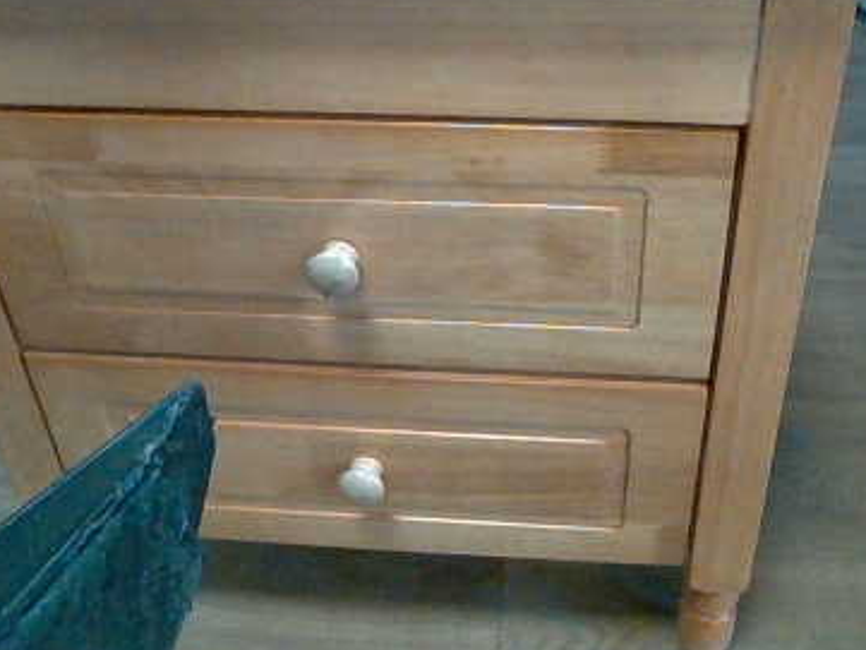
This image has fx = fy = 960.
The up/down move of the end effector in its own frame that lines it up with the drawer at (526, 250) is 18 cm down.
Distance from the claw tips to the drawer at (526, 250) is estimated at 36 cm.
